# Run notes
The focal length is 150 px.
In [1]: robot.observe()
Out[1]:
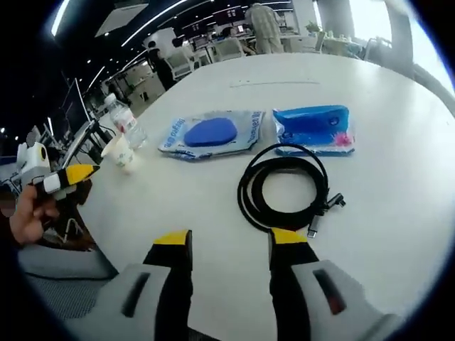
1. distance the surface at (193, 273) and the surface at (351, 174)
233 mm.
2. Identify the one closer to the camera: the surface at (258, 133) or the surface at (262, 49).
The surface at (258, 133).
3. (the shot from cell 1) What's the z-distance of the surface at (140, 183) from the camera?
263 mm.
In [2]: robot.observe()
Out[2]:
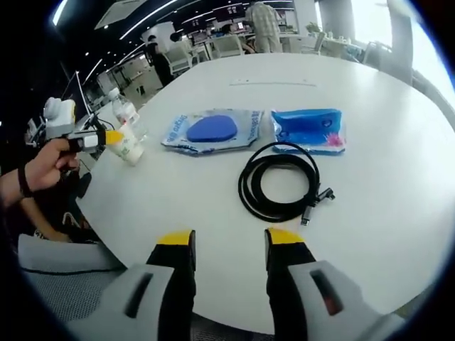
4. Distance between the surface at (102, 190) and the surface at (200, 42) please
3635 mm.
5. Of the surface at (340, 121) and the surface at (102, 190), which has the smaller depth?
The surface at (340, 121).
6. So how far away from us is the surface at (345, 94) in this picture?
304 mm.
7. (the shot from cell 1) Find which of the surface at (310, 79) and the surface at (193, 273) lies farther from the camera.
The surface at (310, 79).
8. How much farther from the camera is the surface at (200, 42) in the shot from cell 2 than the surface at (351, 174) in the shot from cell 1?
2315 mm.
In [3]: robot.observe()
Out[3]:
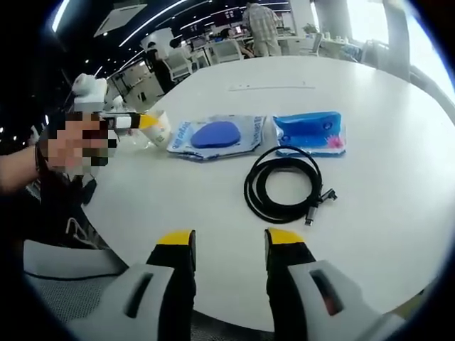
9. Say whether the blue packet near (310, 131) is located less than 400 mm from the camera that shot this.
Yes.
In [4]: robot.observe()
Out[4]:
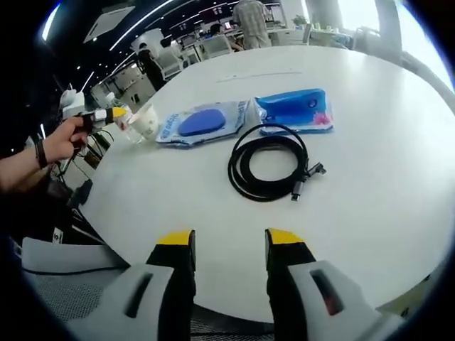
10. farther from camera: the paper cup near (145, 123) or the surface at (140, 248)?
The paper cup near (145, 123).
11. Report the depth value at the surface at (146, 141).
362 mm.
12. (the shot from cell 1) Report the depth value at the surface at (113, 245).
181 mm.
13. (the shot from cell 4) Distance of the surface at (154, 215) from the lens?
207 mm.
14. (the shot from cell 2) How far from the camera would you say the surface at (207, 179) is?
233 mm.
